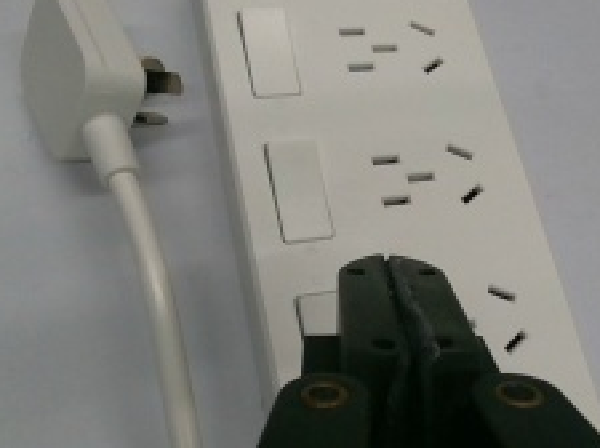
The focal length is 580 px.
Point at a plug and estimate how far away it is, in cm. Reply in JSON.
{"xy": [89, 81], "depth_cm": 14.1}
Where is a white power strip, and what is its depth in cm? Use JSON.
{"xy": [377, 161], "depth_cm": 16.4}
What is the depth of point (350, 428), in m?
0.07
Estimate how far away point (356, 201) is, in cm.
15.9
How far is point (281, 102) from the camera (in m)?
0.16
